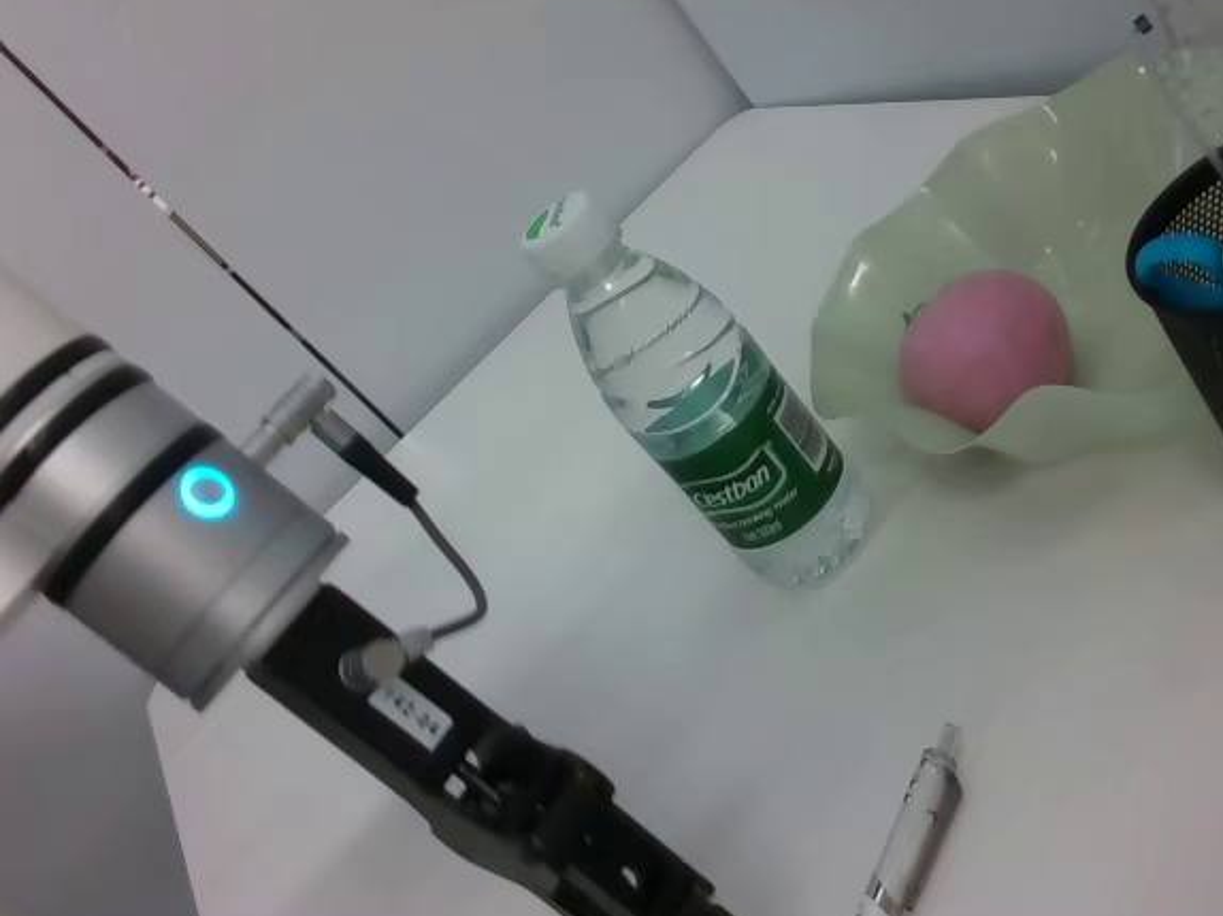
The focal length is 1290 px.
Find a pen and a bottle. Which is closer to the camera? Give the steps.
Pen: at (910, 842), depth ~ 39.4 cm
Bottle: at (704, 403), depth ~ 47.0 cm
Comparison: 39.4 < 47.0
Answer: pen
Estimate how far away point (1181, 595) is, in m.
0.40
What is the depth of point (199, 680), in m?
0.34
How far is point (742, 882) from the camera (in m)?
0.43
